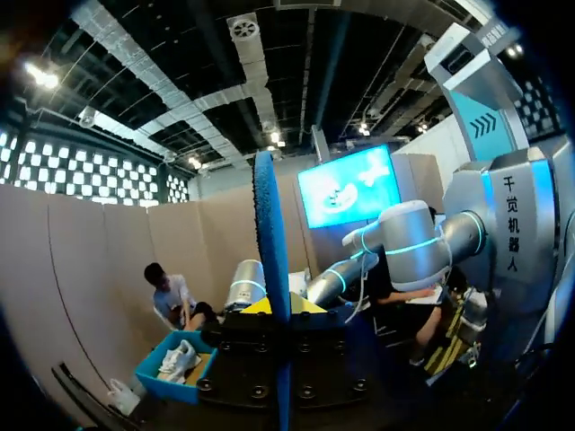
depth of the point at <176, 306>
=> 1.49 meters
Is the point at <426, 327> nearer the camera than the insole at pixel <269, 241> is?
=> no
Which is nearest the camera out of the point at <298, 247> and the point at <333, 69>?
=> the point at <298, 247>
